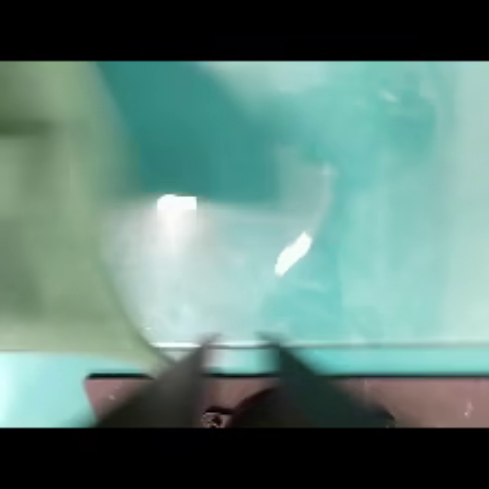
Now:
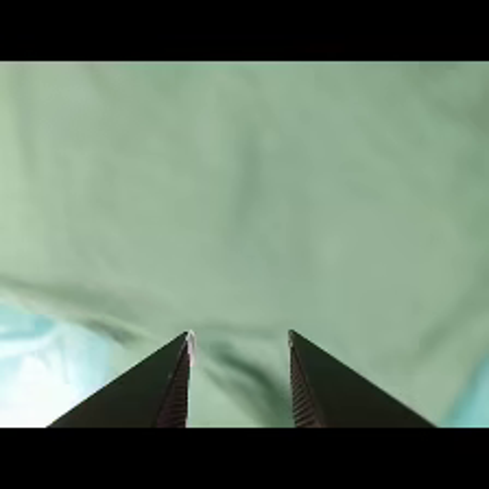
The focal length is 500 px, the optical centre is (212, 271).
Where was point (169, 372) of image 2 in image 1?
on the gripper
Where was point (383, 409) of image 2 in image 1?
on the gripper
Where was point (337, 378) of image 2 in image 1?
on the gripper
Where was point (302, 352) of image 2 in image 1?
on the gripper
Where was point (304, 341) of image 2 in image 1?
on the gripper
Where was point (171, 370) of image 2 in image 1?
on the gripper
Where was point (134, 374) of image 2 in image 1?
on the gripper
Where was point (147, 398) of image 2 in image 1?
on the gripper
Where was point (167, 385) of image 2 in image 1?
on the gripper
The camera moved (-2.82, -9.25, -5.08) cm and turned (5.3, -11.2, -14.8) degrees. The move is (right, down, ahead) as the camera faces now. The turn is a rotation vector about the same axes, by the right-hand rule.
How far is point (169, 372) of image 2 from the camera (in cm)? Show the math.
In image 1: it moves with the camera, so can't triangulate
Depth ≈ 13.4 cm
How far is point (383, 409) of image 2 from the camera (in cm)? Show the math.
In image 1: it moves with the camera, so can't triangulate
Depth ≈ 10.9 cm
